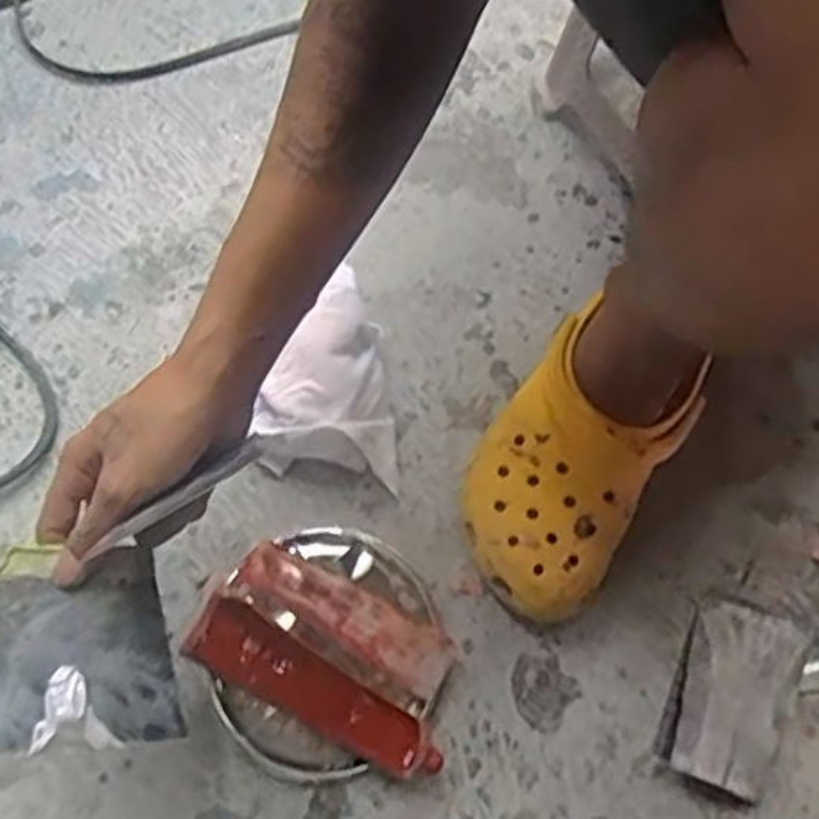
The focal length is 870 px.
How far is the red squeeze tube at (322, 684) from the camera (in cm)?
54.0
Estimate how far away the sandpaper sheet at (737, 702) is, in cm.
54.4
